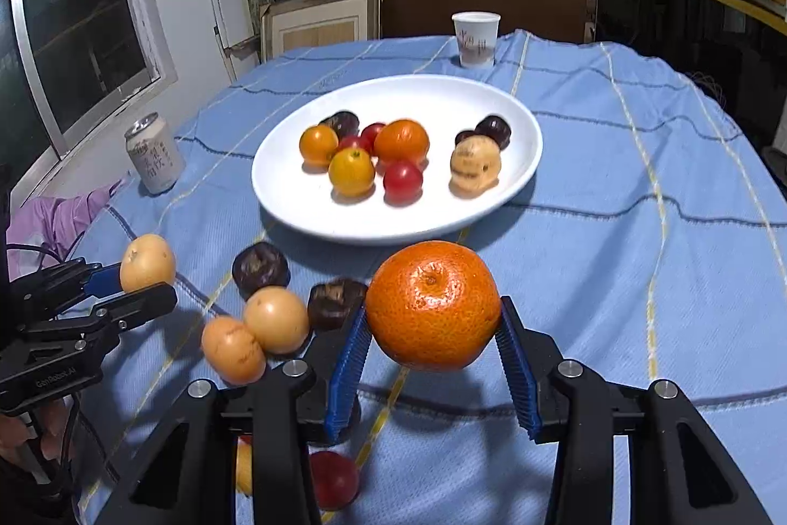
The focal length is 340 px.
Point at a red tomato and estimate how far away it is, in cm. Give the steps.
Pixel: (403, 180)
Edges: (403, 160), (403, 202)
Apparent size = 202 - 160 = 42 px
Physical size ≈ 3.1 cm
Distance = focal length · physical size / apparent size = 340 · 3.1 / 42 = 25.1 cm
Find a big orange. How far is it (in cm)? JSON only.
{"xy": [433, 295], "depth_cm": 9.8}
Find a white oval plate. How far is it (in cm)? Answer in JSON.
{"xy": [446, 104], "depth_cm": 35.4}
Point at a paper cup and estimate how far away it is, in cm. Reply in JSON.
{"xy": [476, 30], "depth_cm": 42.7}
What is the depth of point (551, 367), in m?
0.08
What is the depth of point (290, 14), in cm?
122.7
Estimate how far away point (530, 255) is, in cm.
22.2
